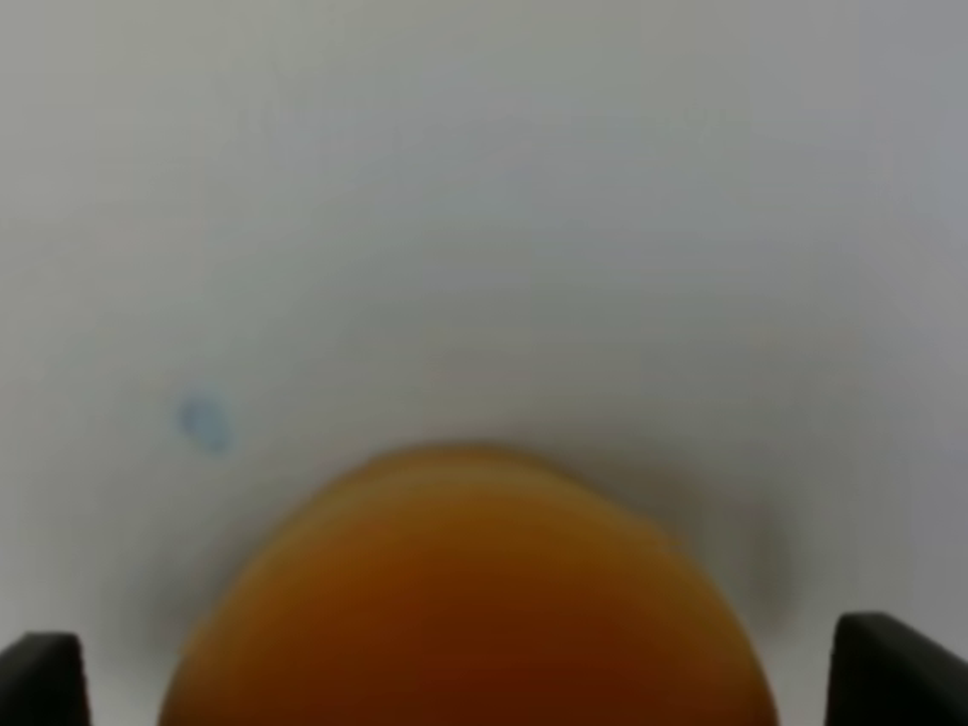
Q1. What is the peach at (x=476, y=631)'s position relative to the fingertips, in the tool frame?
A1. The move is 0.0 inches to the right, 0.8 inches up and 0.8 inches back.

